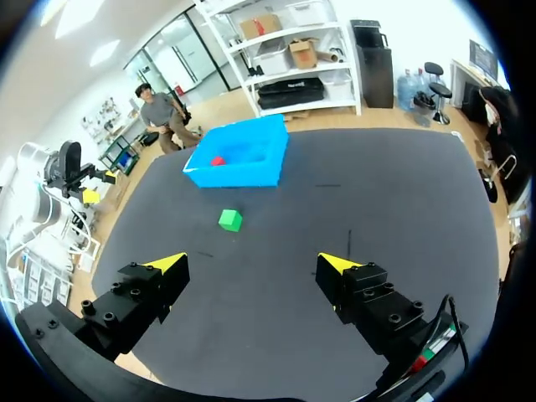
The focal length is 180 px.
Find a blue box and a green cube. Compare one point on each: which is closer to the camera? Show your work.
Blue box: at (252, 146), depth ≈ 46.9 cm
Green cube: at (229, 219), depth ≈ 31.8 cm
Compare the depths: 31.8 < 46.9
Closer: green cube
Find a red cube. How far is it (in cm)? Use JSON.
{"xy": [219, 161], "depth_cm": 43.3}
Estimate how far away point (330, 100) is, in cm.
150.2
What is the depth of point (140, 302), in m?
0.046
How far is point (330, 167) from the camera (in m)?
0.337
